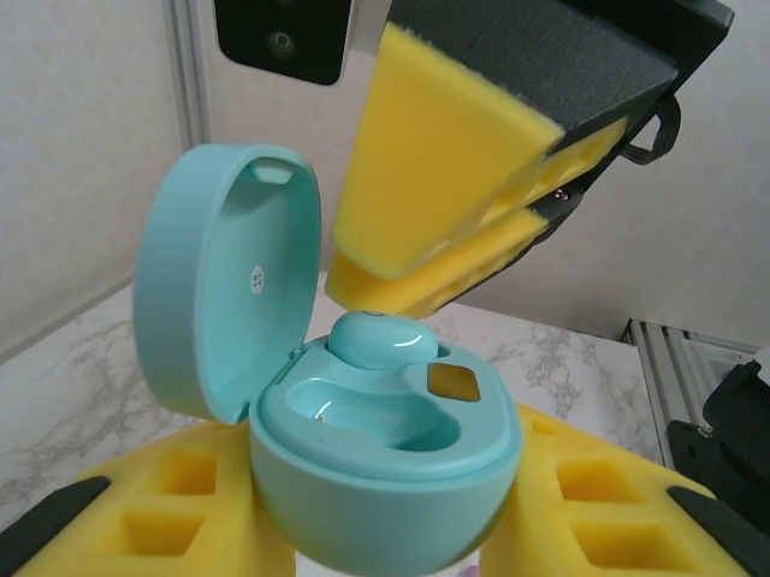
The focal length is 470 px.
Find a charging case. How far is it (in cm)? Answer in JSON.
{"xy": [385, 457], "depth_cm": 5.3}
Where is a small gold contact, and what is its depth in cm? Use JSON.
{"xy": [454, 382], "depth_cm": 7.9}
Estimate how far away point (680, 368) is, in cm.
60.5
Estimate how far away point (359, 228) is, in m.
0.08
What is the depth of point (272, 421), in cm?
6.1
